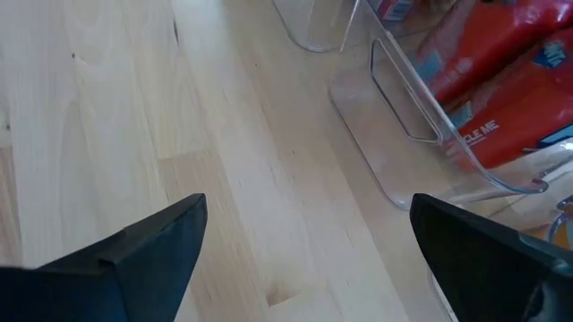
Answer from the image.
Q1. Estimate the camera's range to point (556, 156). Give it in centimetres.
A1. Around 30.0 cm.

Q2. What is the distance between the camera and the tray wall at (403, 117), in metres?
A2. Depth: 0.286 m.

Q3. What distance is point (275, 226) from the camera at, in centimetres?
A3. It's about 23.3 cm away.

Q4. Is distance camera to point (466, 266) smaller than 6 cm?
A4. No

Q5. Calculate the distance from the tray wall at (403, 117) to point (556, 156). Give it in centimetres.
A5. Estimated: 17.0 cm.

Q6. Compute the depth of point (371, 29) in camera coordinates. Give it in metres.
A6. Roughly 0.188 m from the viewpoint.

